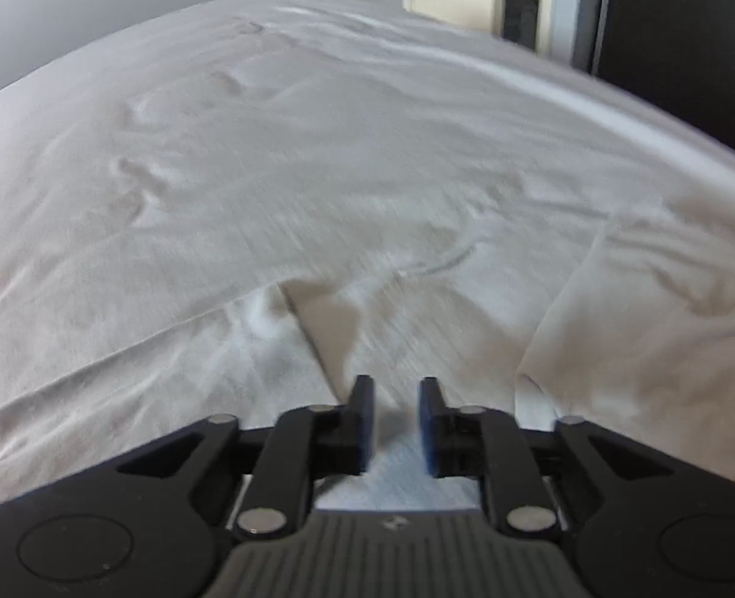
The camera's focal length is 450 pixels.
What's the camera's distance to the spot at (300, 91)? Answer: 390 mm
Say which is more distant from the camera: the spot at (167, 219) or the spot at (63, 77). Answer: the spot at (63, 77)
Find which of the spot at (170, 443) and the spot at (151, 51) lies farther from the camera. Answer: the spot at (151, 51)
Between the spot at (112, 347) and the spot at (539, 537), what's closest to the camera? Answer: the spot at (539, 537)
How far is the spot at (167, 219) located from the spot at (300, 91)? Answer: 191 mm
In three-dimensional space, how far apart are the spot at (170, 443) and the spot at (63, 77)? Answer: 787 mm
